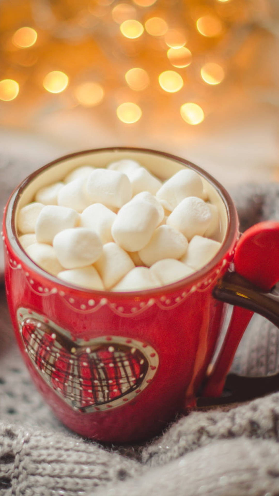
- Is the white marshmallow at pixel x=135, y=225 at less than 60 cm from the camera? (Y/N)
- Y
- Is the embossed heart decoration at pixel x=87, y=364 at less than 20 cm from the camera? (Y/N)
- N
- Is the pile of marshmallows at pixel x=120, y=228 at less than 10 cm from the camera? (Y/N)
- N
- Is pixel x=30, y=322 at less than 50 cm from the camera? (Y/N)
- Y
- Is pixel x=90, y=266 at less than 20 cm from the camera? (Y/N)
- N
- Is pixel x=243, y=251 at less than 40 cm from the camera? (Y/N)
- Y
